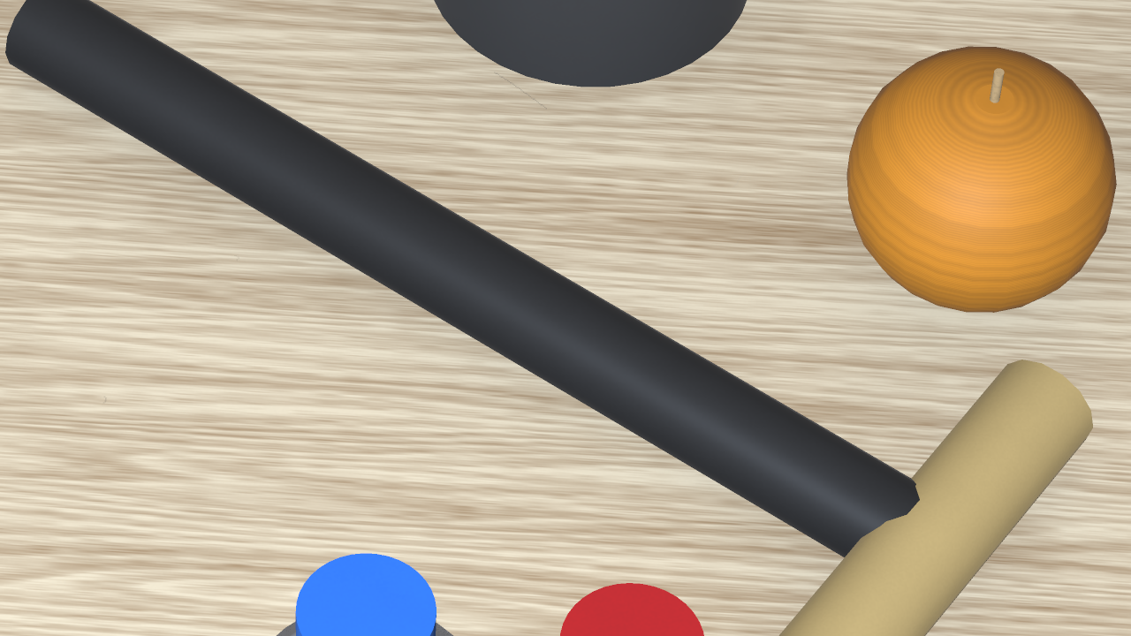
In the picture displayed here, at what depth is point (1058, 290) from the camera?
1.249m

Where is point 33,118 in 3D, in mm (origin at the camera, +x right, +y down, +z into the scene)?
(-138, -52, 1270)

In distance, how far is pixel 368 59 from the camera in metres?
1.287

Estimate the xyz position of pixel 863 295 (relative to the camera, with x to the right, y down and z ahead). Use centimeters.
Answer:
(7.6, -0.6, 124.5)

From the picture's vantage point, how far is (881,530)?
117.0 centimetres

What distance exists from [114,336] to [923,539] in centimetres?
21.3

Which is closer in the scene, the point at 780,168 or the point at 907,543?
the point at 907,543

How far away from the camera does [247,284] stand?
1239 mm

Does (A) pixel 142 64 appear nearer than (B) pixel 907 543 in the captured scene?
No

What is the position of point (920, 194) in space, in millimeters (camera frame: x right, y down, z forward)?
(87, -30, 1202)

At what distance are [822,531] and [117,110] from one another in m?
0.218

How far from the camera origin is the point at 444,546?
1192 mm

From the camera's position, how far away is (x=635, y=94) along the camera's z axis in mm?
1284

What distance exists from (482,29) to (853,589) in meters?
0.208

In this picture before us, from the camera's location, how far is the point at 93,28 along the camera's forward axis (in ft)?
4.122

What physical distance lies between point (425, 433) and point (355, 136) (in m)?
0.098

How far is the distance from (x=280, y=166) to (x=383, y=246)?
0.115 feet

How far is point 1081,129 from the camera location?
120.9cm

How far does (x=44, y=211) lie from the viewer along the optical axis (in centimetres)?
125.1

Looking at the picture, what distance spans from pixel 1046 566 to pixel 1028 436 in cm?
3.3
